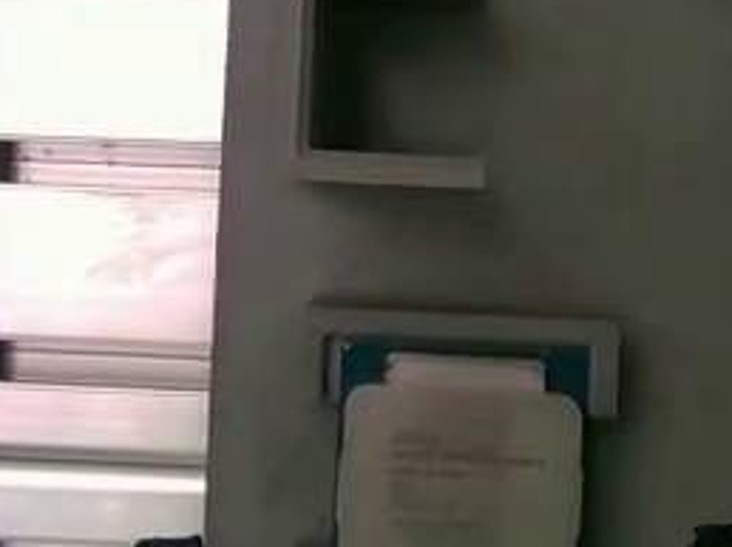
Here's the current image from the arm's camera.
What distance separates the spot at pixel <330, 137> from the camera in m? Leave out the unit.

0.200

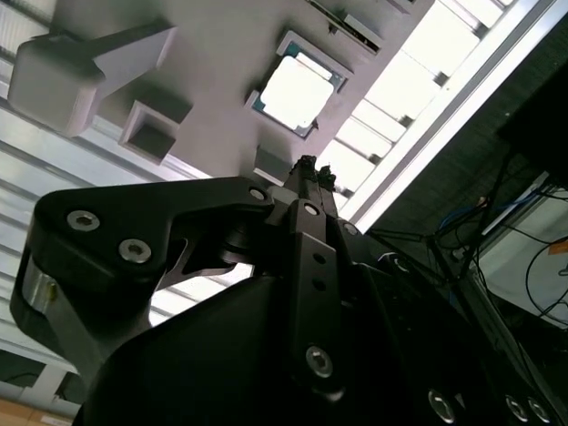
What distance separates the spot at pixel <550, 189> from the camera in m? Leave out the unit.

1.110

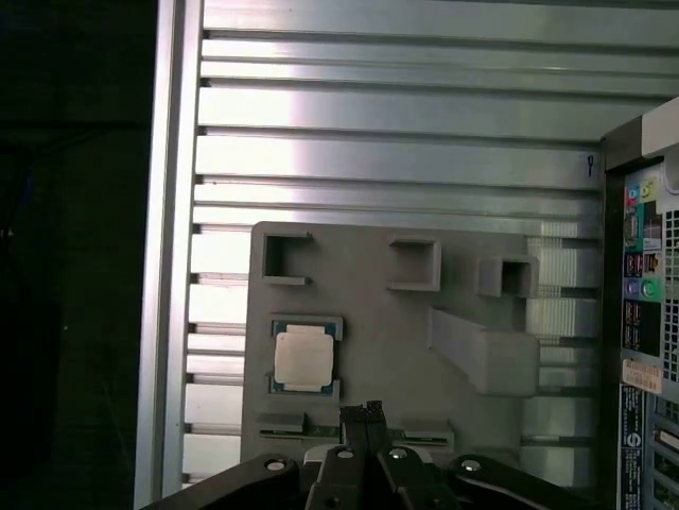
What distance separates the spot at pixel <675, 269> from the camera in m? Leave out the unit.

0.269

